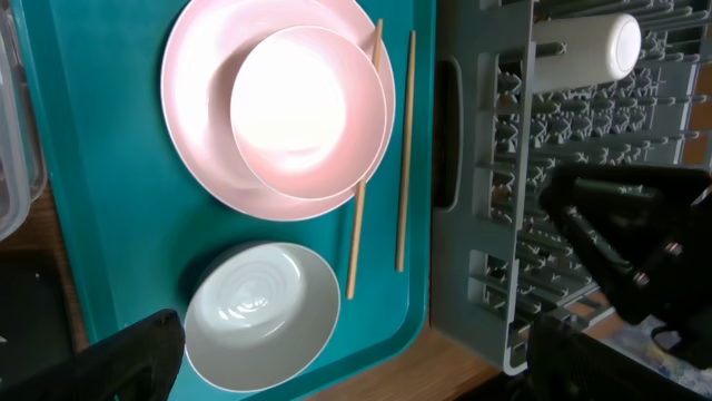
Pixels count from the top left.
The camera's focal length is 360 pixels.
Does the pink bowl at (x=307, y=101) measure less than 20 centimeters from side to side?
Options: Yes | No
Yes
If I drew a straight line from the pink bowl at (x=307, y=101) to the teal tray at (x=147, y=227), how long would it be?
Options: 15.3 centimeters | 28.2 centimeters
15.3 centimeters
